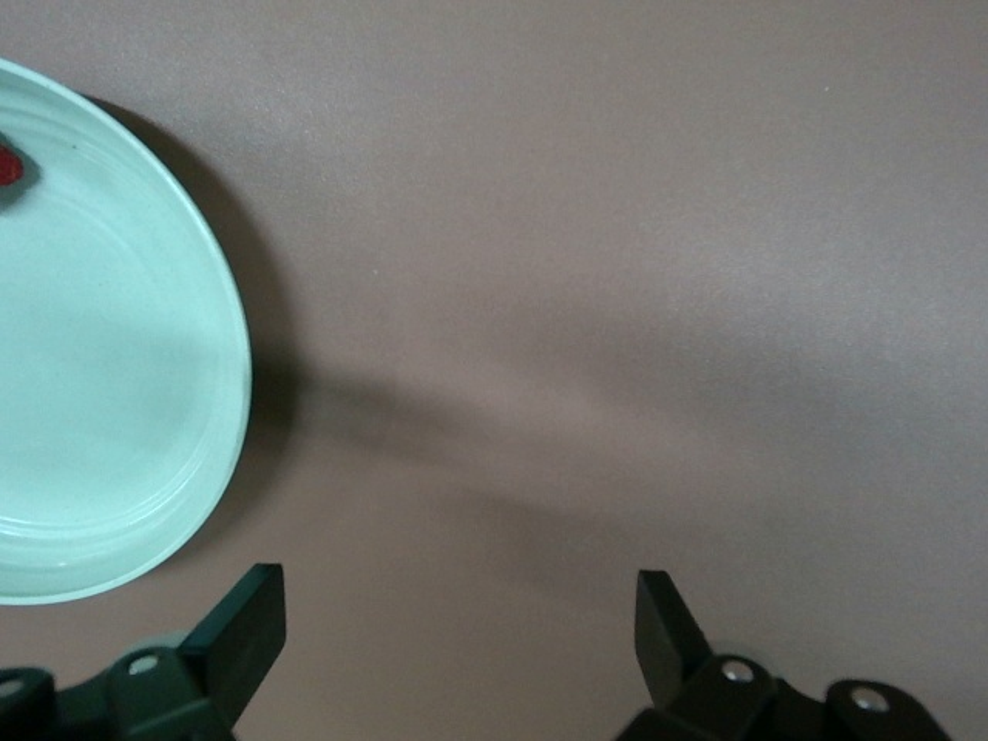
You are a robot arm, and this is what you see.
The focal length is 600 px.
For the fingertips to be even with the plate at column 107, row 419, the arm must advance 75 mm.
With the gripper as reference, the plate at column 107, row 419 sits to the left.
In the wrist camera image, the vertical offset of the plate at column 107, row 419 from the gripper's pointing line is 39 mm up.
